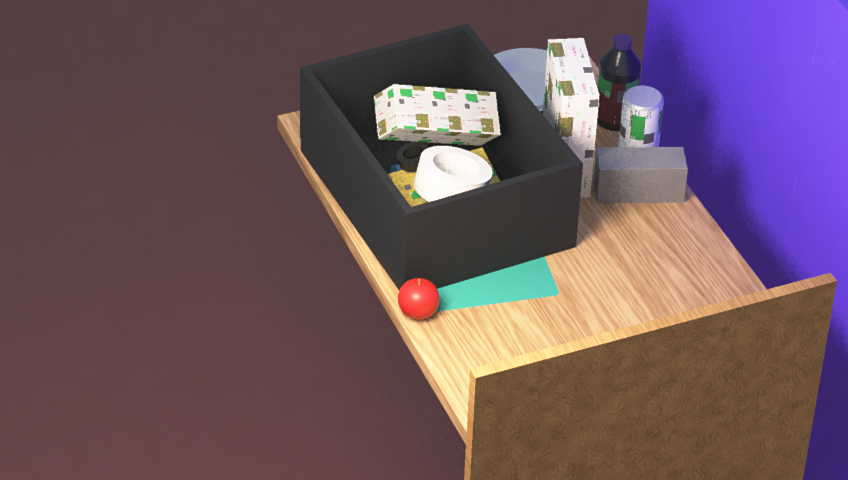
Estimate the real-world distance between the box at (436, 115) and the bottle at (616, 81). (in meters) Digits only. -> 0.4
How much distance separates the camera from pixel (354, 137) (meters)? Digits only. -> 4.1
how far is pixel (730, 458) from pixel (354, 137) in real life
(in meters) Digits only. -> 0.8
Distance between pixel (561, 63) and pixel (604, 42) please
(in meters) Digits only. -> 1.9
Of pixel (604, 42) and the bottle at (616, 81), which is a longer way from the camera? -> pixel (604, 42)
